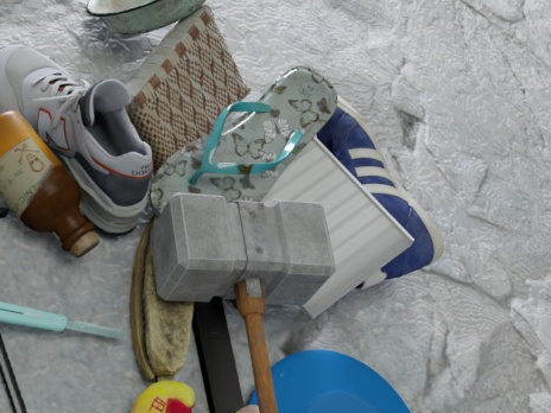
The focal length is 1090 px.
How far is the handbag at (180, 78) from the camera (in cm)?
119.0
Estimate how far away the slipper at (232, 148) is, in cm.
114.8
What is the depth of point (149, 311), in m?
1.079
